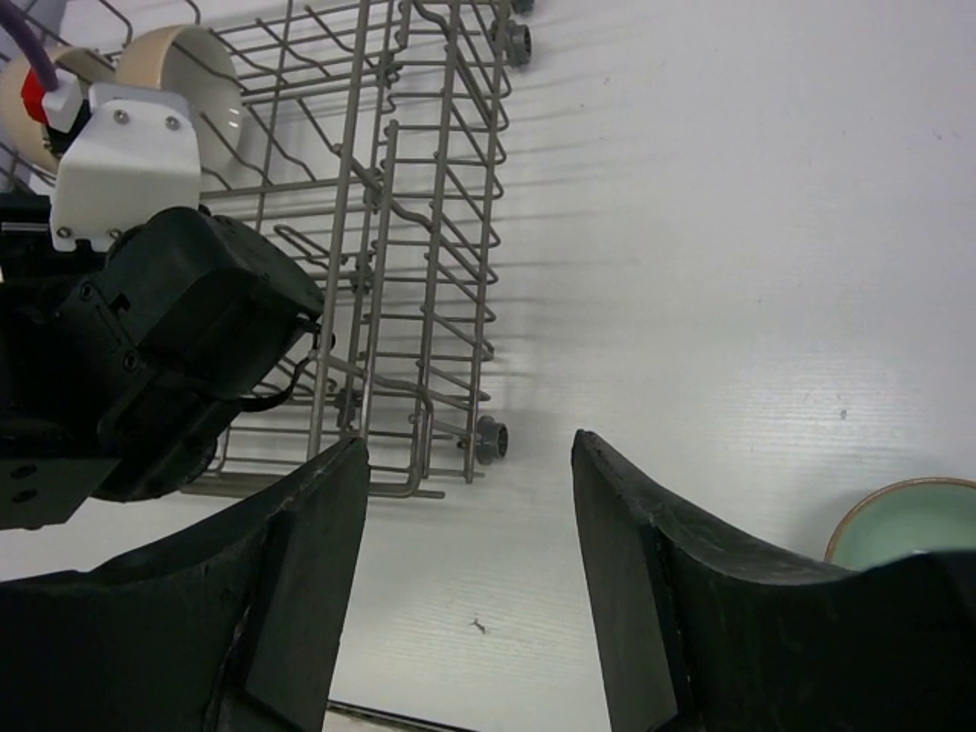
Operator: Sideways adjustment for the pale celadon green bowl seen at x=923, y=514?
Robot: right by 0.268m
